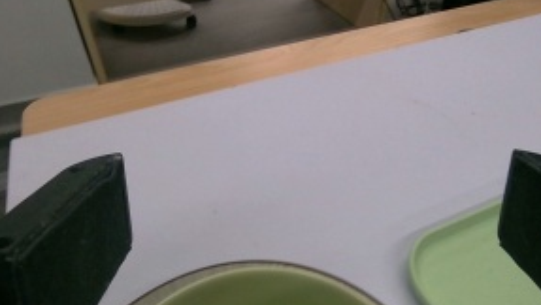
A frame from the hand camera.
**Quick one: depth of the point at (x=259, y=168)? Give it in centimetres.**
31.6 cm

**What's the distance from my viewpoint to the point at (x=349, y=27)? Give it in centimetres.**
172.1 cm

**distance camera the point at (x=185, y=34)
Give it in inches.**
65.7 in

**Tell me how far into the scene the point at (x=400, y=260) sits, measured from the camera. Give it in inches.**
10.0 in

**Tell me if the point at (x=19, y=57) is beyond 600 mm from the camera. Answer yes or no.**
yes

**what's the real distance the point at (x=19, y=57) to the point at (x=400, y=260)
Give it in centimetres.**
126.3 cm

